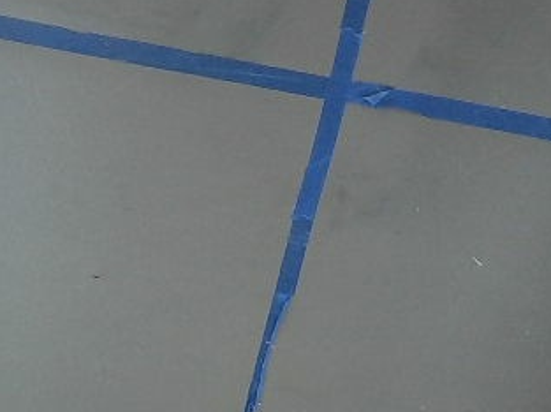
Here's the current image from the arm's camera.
The point at (460, 226) is at a depth of 40 centimeters.
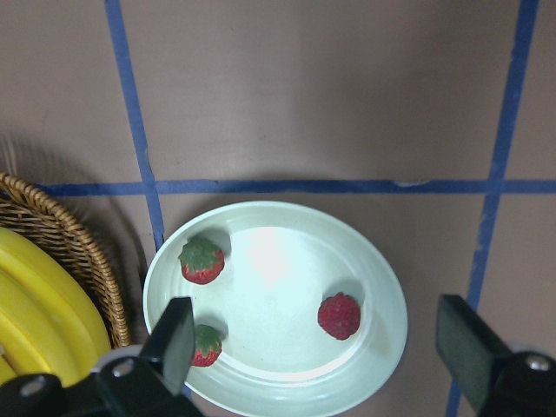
The point at (138, 235) is at a depth of 31 centimeters.
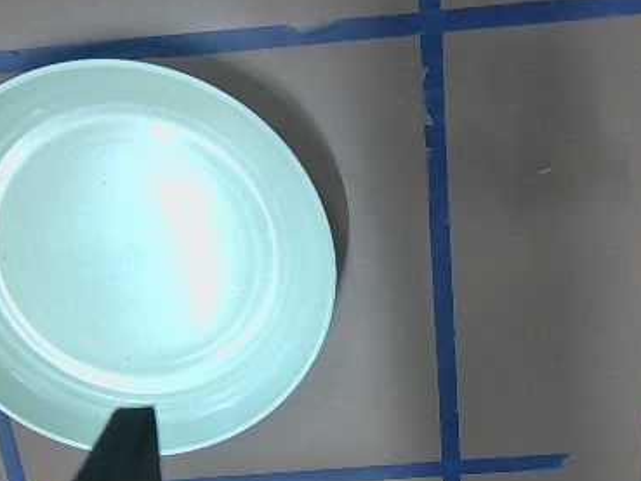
The point at (285, 351) is at a depth of 40 centimeters.
